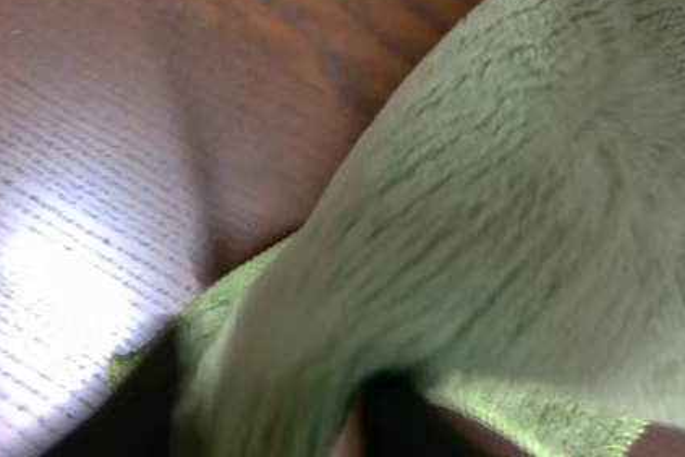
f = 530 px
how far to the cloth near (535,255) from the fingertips ~98 mm
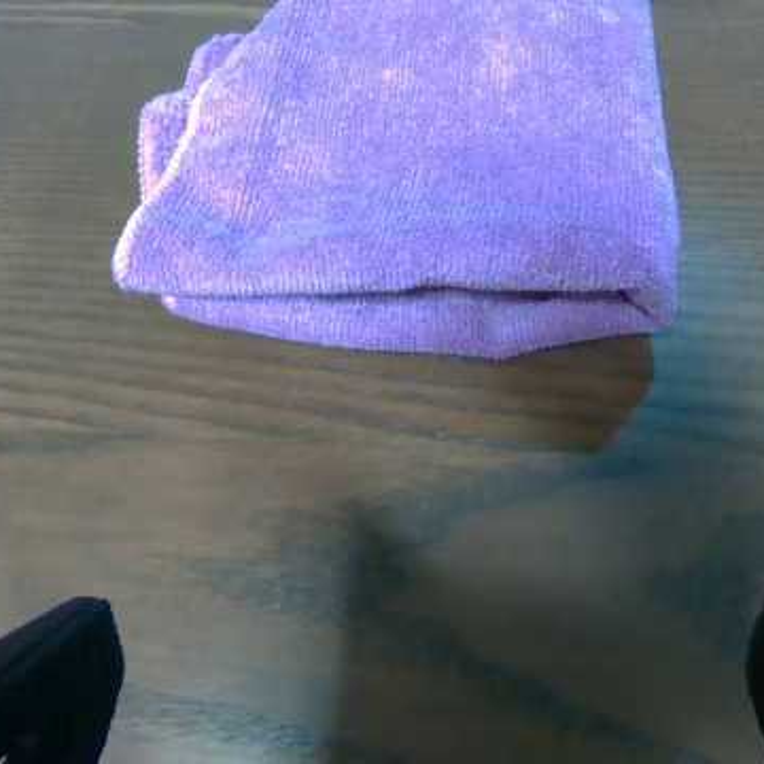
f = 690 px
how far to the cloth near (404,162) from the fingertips ~134 mm
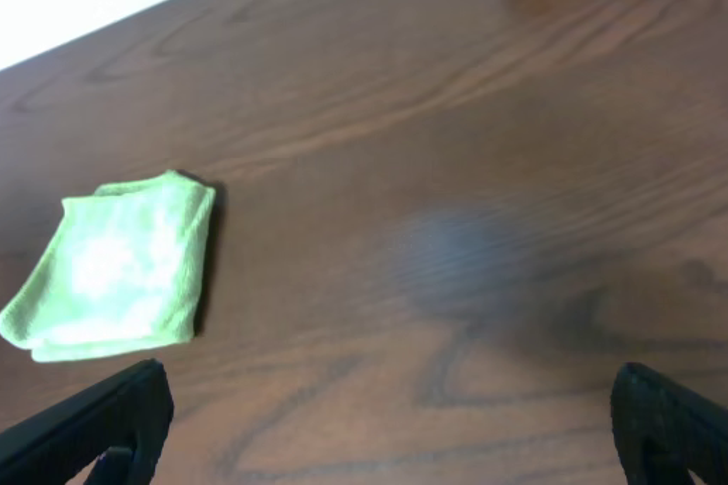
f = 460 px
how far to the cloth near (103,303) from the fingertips ~325 mm
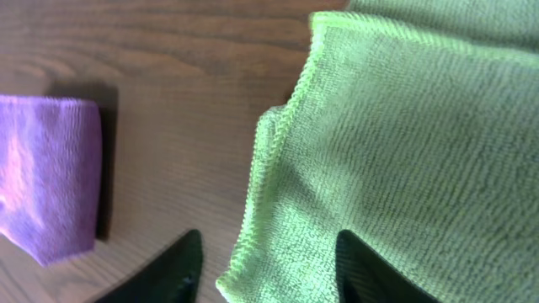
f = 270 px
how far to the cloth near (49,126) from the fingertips ~199 mm
